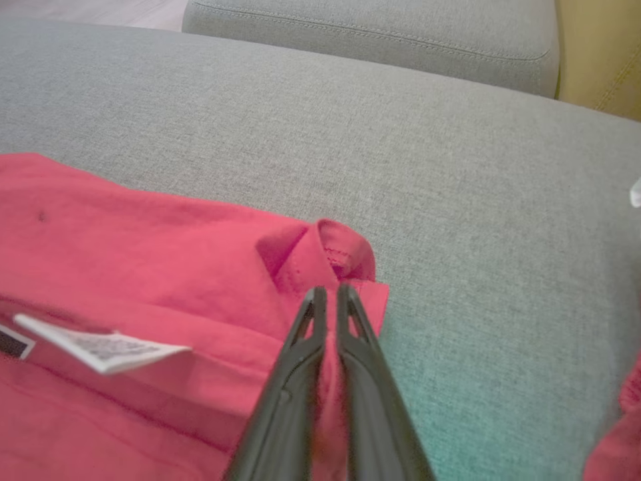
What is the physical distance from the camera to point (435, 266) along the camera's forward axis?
0.157m

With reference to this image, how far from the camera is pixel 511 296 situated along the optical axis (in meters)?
0.148

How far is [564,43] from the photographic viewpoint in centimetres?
46.7

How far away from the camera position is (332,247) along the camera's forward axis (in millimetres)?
132

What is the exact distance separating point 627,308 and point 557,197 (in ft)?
0.233

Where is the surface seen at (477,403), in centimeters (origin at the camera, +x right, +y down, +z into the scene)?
(6.1, 6.3, 12.1)

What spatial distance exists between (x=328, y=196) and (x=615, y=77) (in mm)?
392

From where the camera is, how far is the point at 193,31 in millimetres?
519

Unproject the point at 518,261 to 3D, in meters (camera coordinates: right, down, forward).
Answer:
(0.097, 0.010, 0.159)

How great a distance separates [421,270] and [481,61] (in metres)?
0.379

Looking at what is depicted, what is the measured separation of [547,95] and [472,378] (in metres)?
0.454

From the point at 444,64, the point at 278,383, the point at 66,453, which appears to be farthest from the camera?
the point at 444,64

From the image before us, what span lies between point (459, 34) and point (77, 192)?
0.451 meters

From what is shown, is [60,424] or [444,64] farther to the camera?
[444,64]

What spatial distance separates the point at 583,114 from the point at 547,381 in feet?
0.801

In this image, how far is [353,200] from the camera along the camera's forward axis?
0.600 feet

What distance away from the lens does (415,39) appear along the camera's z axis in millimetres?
427

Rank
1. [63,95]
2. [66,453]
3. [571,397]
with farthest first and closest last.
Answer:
[63,95], [571,397], [66,453]

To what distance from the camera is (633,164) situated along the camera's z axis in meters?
0.217

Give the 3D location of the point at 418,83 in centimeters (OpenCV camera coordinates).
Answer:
(8.1, -12.9, 28.0)

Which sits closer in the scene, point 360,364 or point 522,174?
point 360,364

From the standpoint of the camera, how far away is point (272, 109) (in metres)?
0.239

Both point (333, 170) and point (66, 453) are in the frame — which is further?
point (333, 170)
